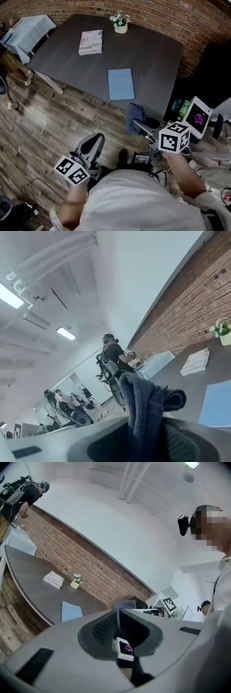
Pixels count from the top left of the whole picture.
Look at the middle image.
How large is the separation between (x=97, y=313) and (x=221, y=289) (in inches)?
156.74

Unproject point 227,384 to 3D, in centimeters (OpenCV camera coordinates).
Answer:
(42.1, 13.3, 24.7)

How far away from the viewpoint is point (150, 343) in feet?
7.325

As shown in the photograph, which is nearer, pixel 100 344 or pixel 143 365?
pixel 143 365

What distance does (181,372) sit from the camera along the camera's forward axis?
1.986ft

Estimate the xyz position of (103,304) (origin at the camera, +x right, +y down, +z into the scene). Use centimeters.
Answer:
(-37.5, -126.0, 324.3)

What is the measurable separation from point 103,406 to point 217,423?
189.75 inches

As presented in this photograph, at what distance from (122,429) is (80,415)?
292.8cm

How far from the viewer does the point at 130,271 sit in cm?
118.6

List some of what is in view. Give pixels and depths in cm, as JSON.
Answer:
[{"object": "cloth", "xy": [143, 413], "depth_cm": 7.2}]

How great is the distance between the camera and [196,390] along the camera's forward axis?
378 millimetres

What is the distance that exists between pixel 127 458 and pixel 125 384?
0.073 metres

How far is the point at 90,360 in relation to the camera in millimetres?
4748

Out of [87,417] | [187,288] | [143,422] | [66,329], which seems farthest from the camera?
[66,329]

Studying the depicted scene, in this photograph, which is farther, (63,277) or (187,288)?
(63,277)

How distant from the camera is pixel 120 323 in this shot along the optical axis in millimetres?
2904

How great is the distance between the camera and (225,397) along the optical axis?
0.705 ft

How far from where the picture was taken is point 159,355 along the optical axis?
1810 mm
